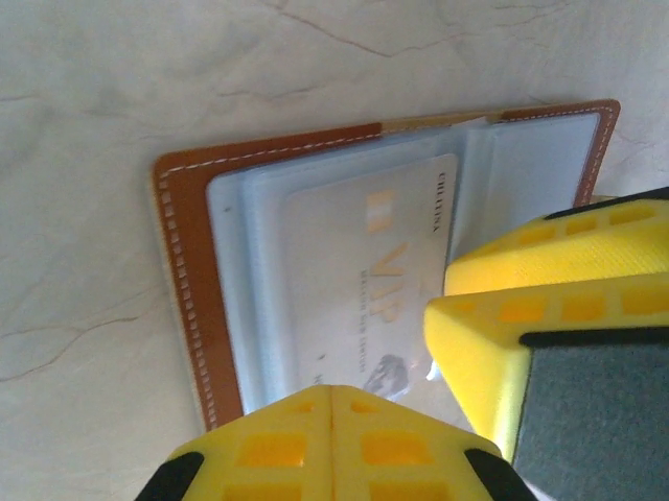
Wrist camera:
What's the range from the camera to the card holder at (188, 273)? [centimetres] Format: JSON
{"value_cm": 9.7}
Determine the additional camera distance of point (644, 61) over the silver card marked VIP at (361, 266). [centimetres] Format: JSON
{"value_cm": 3.9}
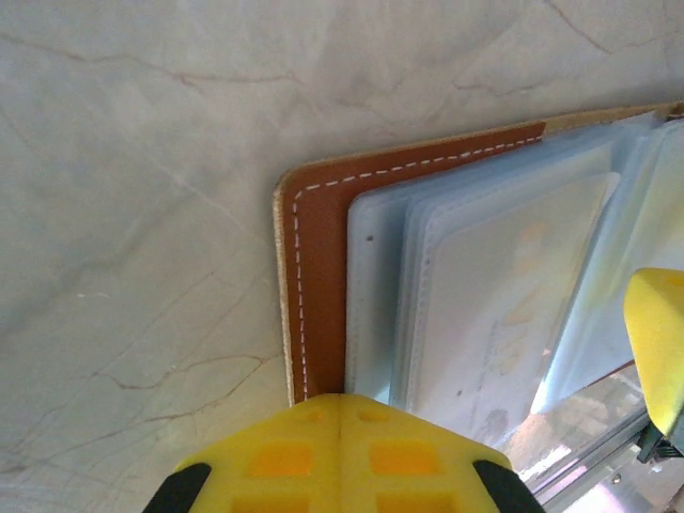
What's the range from the camera to the pale card at (513, 310)? [centimetres] Format: JSON
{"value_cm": 9.8}
Determine the additional camera distance of point (635, 336) over point (252, 475). [centimetres] Format: JSON
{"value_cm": 5.0}
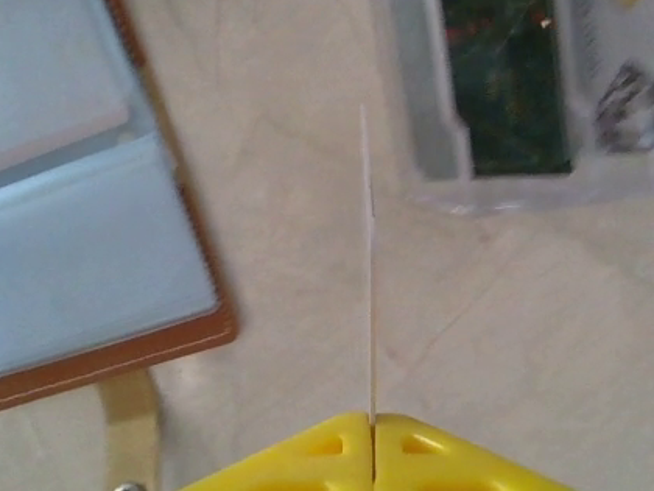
What's the range from the camera to the dark card at (503, 45)? [centimetres] Format: JSON
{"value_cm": 16.2}
Determine the additional camera distance of the holder at (106, 368) over point (629, 35). [centimetres] Format: JSON
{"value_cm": 8.0}
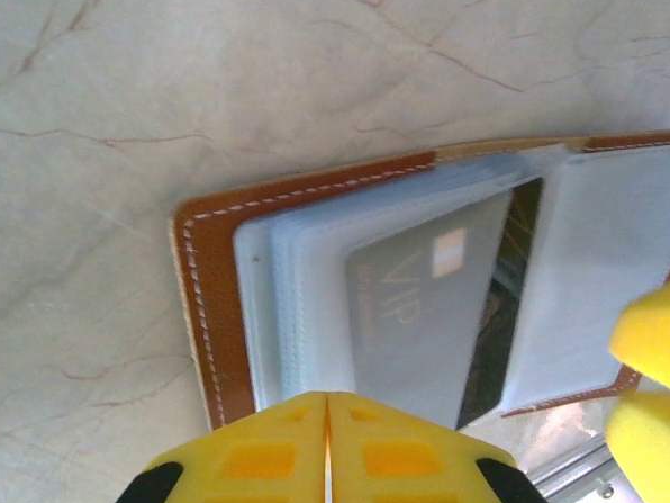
What's the range from the camera to the open card holder at (213, 302)? [centimetres] Format: JSON
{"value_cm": 8.5}
Determine the additional camera distance of point (512, 422) over point (592, 245). [centimetres] Format: JSON
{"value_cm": 7.8}
